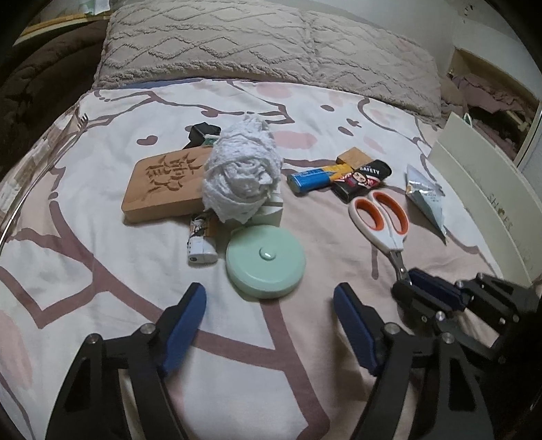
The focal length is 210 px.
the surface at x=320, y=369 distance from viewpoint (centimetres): 9.1
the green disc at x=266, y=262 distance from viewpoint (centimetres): 12.1
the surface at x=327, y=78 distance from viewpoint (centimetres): 54.6
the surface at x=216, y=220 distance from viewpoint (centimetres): 14.0
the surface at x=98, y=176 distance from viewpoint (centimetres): 14.9
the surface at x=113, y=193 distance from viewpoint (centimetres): 14.2
